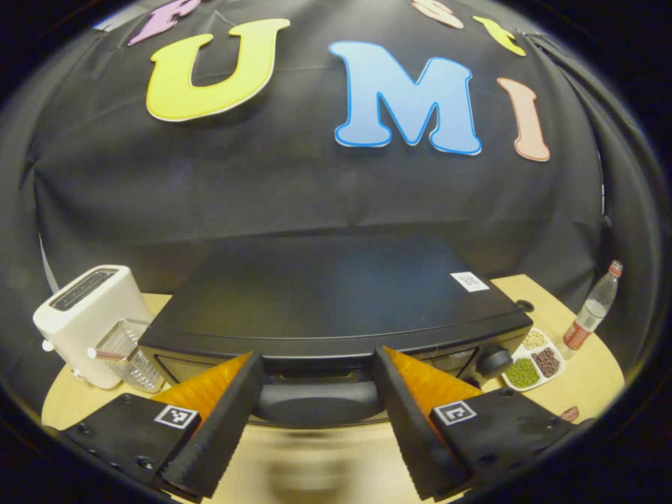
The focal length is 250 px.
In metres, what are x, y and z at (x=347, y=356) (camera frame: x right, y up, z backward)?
(0.009, -0.078, -0.145)

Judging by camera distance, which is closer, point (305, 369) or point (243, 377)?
point (243, 377)

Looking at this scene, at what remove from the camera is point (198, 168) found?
386mm

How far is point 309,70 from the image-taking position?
33.8 cm

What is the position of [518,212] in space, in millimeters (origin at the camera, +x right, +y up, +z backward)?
(498, 119, -508)

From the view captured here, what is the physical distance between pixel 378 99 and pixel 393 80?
6.9 cm

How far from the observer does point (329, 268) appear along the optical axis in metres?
0.268

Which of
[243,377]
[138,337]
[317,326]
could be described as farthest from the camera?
[138,337]

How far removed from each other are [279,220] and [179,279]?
1.012ft

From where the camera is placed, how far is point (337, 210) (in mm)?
460

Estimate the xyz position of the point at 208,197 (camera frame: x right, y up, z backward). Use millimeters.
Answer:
(-246, 122, -413)

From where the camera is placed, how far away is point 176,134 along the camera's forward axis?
1.130 ft

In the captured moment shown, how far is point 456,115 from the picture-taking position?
400 mm

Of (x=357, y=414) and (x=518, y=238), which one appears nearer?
(x=357, y=414)

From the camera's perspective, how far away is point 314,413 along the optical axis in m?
0.121

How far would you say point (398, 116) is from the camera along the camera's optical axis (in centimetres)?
39.8

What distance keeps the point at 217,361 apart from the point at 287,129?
1.392ft

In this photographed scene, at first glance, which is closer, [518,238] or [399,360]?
[399,360]

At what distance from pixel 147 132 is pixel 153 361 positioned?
1.633 feet

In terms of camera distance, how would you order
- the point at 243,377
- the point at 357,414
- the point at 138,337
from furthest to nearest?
1. the point at 138,337
2. the point at 357,414
3. the point at 243,377

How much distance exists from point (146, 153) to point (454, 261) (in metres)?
0.600

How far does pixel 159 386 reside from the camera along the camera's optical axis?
0.784 ft

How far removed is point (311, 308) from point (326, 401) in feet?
0.299
